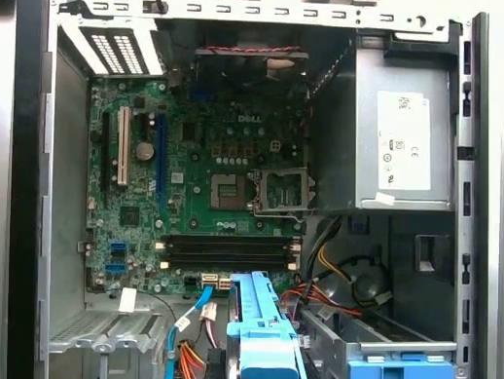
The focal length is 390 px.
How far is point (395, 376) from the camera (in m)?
0.292
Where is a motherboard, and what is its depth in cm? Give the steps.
Position in the image: (199, 186)
Edge pixels: (87, 184), (311, 191)
Size in pixels = sqrt((311 - 87)**2 + (191 - 184)**2) = 224 px
Real size ~ 24.8 cm
Depth = focal length * real size / size in pixels = 390 * 24.8 / 224 = 43.2 cm
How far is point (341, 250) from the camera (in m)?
0.454
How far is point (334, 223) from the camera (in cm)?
43.0
